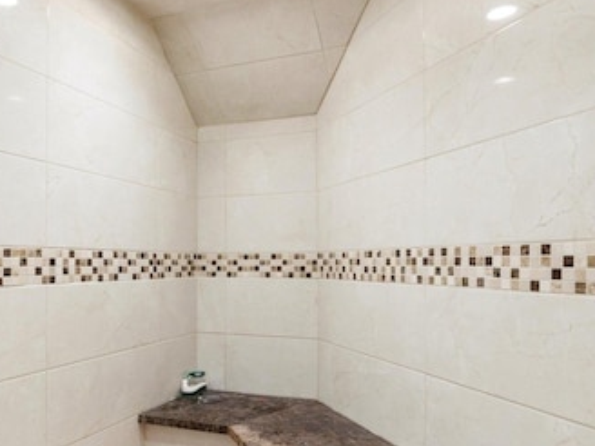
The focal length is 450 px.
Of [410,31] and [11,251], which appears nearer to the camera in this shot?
[11,251]

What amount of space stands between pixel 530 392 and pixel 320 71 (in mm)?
1579

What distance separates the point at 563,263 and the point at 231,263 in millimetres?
1590

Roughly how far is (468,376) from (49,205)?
1.46 meters

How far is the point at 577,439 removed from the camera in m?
1.02

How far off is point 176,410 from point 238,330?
504mm

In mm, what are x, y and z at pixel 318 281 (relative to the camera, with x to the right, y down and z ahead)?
(96, 301, 2217)

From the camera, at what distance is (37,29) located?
154 centimetres

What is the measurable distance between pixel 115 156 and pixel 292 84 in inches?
35.0

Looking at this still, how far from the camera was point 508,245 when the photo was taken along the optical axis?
1.23 meters

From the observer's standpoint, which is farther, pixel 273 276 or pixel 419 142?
pixel 273 276

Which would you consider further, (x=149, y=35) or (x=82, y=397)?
(x=149, y=35)

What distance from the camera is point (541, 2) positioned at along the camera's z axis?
1195mm

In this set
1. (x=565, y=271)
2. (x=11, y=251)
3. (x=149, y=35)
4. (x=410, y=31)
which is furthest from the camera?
(x=149, y=35)

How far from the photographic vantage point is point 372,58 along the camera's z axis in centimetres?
185

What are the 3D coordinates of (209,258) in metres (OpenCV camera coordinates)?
(-0.47, 0.20, 2.38)

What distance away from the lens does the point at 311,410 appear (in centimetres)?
198

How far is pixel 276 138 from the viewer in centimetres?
236

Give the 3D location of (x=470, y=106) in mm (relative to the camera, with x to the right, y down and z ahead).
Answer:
(497, -330, 1372)

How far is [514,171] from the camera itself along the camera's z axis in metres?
1.23

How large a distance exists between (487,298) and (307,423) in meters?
0.96

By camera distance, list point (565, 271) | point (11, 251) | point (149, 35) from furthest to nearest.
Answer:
point (149, 35)
point (11, 251)
point (565, 271)

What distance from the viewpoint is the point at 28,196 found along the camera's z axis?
4.78 ft
